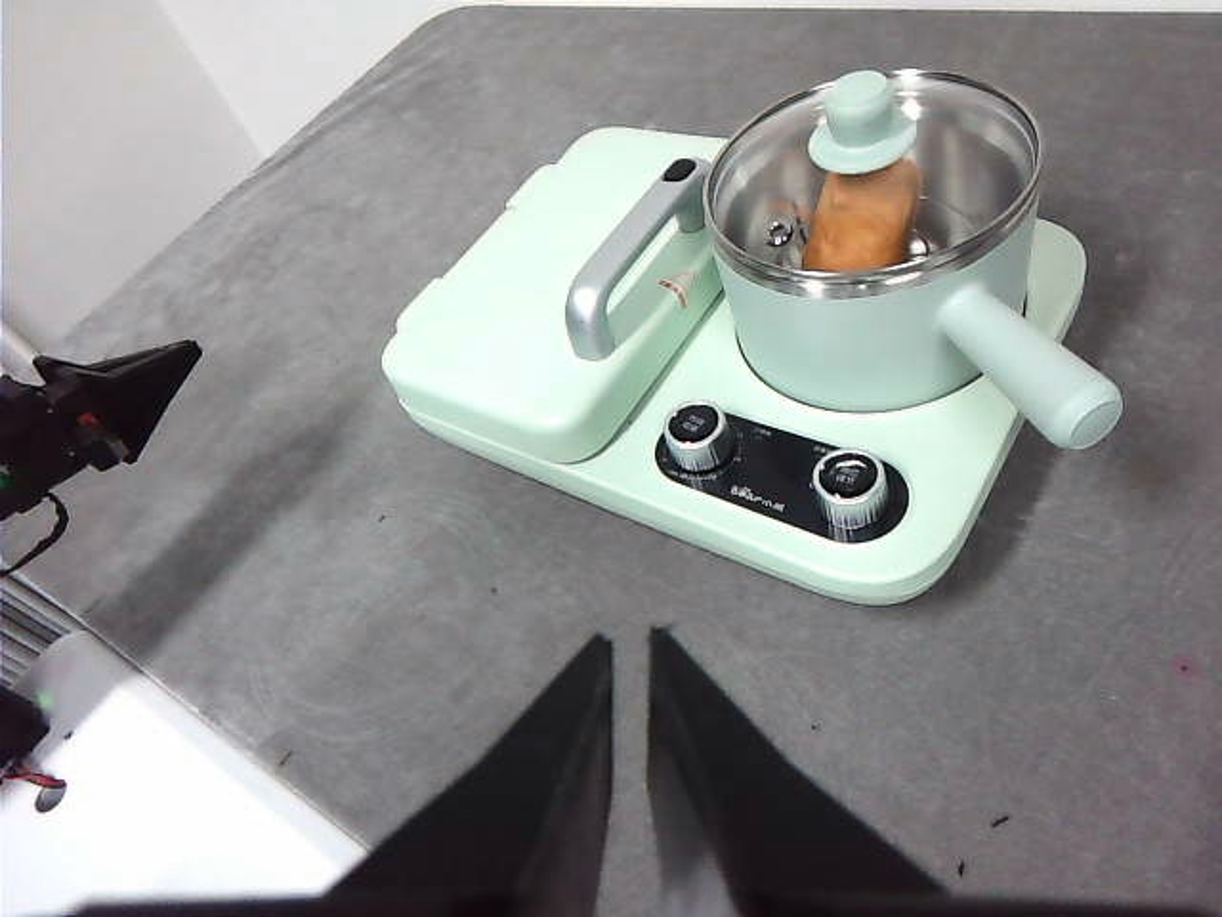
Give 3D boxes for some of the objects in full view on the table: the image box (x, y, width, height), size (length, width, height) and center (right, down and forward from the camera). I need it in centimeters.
light green electric cooker: [382, 71, 739, 533]; [38.3, 24.7, 15.3]; [7.0, -8.0, 47.6] cm

